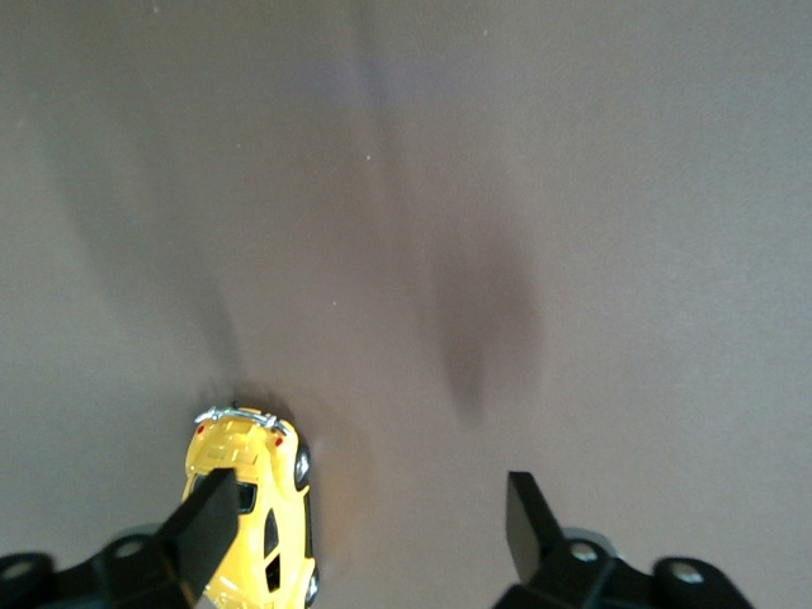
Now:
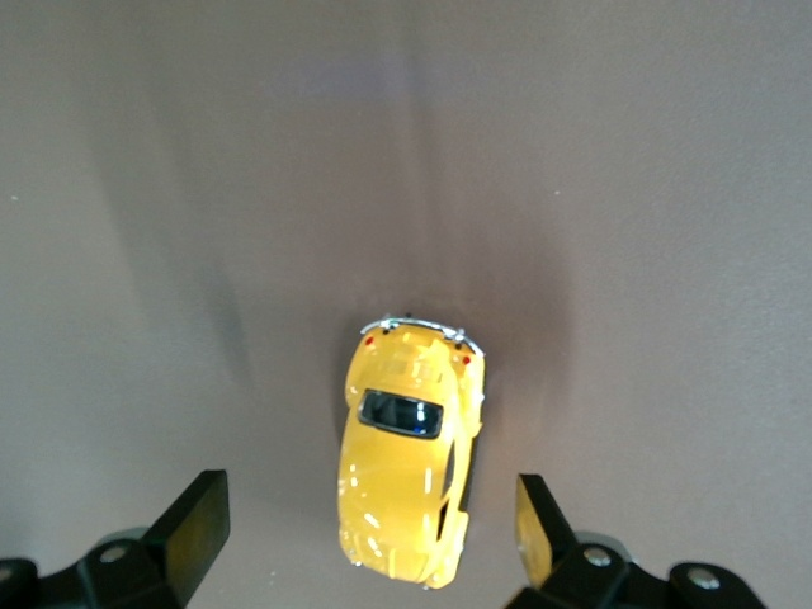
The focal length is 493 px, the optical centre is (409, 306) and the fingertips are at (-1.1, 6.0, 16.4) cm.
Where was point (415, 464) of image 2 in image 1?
[238, 534]
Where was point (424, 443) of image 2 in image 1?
[243, 517]
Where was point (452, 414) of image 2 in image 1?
[267, 488]
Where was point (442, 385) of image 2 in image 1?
[256, 466]
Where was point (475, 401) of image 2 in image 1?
[289, 472]
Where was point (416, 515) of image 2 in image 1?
[246, 574]
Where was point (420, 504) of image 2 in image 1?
[248, 565]
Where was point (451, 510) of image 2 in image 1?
[289, 561]
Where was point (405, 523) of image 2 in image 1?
[240, 580]
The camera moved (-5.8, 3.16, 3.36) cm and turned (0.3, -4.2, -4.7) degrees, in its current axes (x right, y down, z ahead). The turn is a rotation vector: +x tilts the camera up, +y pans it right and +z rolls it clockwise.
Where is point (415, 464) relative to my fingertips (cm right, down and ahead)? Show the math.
Same point in image 1: (238, 534)
Lens distortion: small
Corrected for the turn = (238, 534) rotated by (-0.3, 4.2, 4.7) degrees = (260, 519)
Shift in x = 260 - 415 = -155 px
Pixels from centre = 260 - 409 = -149 px
Depth = (focal length * move right - pixels from centre * move ahead) / shift = (493 * (-5.8) - (-149) * 3.36) / (-155) = (-2859.4 - (-500.64)) / (-155) = -2358.76 / (-155) = 15.2 cm
Right of the camera = (x - centre x) * depth / focal length = (415 - 409) * 15.2 / 493 = 0.2 cm
Down from the camera = (y - centre y) * depth / focal length = (464 - 306) * 15.2 / 493 = 4.9 cm
From the fingertips = (right, down, depth) - fingertips = (0.2, 4.9, 15.2) - (-1.1, 6.0, 16.4) = (1.3, -1.1, -1.2) cm
Would closing now pinch that exact spot? maybe
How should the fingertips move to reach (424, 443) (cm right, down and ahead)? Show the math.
Same point in image 1: (243, 517)
Lens distortion: small
Corrected for the turn = (243, 517) rotated by (-0.3, 4.2, 4.7) degrees = (266, 503)
Shift in x = 266 - 424 = -158 px
Pixels from centre = 266 - 409 = -143 px
Depth = (focal length * move right - pixels from centre * move ahead) / shift = (493 * (-5.8) - (-143) * 3.36) / (-158) = (-2859.4 - (-480.48)) / (-158) = -2378.92 / (-158) = 15.1 cm
Right of the camera = (x - centre x) * depth / focal length = (424 - 409) * 15.1 / 493 = 0.5 cm
Down from the camera = (y - centre y) * depth / focal length = (443 - 306) * 15.1 / 493 = 4.2 cm
From the fingertips = (right, down, depth) - fingertips = (0.5, 4.2, 15.1) - (-1.1, 6.0, 16.4) = (1.6, -1.8, -1.3) cm
Would closing now pinch that exact spot? no
